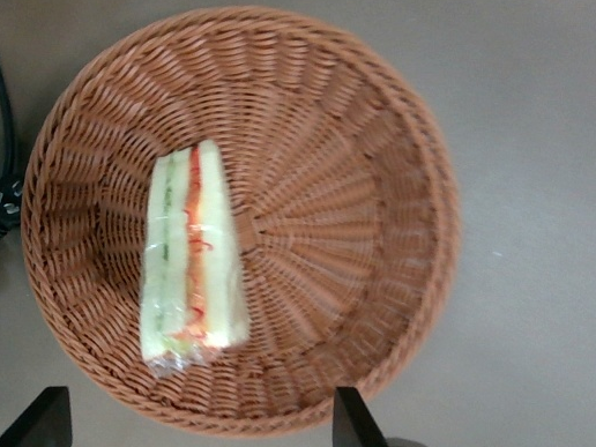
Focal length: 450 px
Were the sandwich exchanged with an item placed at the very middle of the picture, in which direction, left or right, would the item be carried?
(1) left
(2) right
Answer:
1
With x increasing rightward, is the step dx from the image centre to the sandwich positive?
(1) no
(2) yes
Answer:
1
